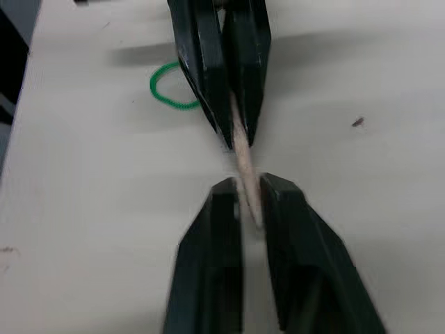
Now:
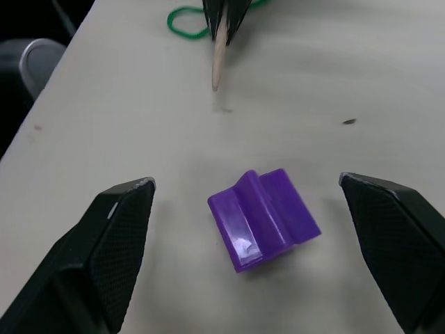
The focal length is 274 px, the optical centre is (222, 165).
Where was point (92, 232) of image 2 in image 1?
on the gripper
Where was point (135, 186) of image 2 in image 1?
on the gripper
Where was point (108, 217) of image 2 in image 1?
on the gripper
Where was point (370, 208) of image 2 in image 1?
on the gripper
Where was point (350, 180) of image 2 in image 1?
on the gripper
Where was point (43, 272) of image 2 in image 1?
on the gripper
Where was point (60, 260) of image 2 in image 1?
on the gripper
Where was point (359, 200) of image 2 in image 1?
on the gripper
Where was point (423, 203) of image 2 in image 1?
on the gripper
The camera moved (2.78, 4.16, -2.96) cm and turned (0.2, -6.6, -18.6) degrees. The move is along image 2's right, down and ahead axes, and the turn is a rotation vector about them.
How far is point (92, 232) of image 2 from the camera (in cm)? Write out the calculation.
In image 1: it moves with the camera, so can't triangulate
Depth by eye: about 6.3 cm
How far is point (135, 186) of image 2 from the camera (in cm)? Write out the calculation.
In image 1: it moves with the camera, so can't triangulate
Depth by eye: about 8.5 cm
